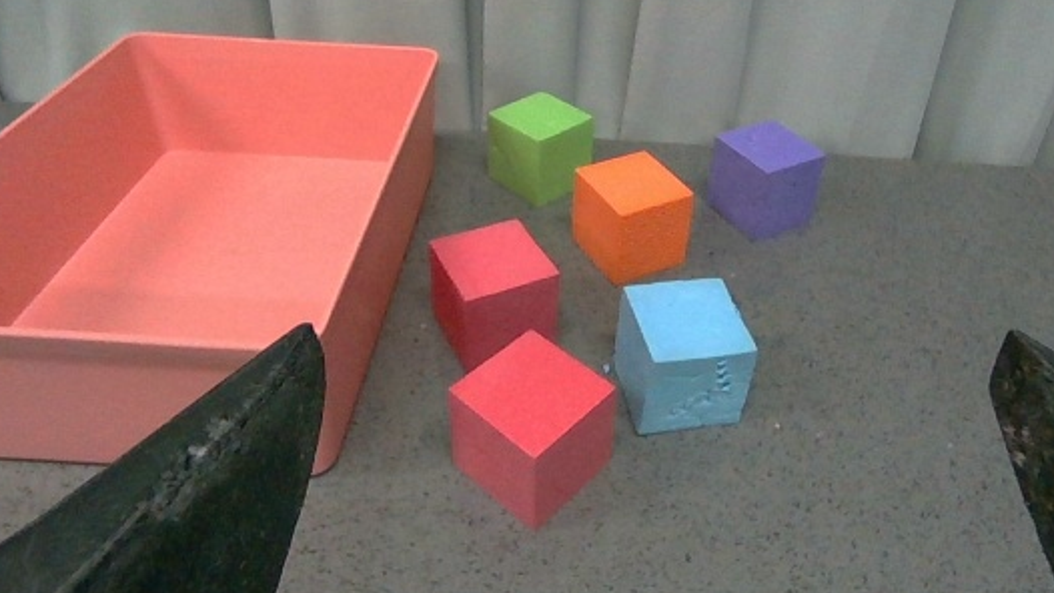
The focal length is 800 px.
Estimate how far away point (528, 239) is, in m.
0.49
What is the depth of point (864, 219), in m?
0.64
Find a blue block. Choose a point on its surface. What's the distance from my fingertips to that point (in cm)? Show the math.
Where the fingertips would meet: at (647, 378), depth ≈ 10.2 cm
Blue block: at (684, 343), depth ≈ 42.2 cm
Forward = object depth − fingertip depth = 42.2 − 10.2 = 32.0 cm
Right of the fingertips ≈ 4.7 cm
Down from the fingertips ≈ 4.9 cm
Distance = √(forward² + right² + down²) = √(32.0² + 4.7² + 4.9²) = 32.7 cm
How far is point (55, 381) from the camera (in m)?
0.36
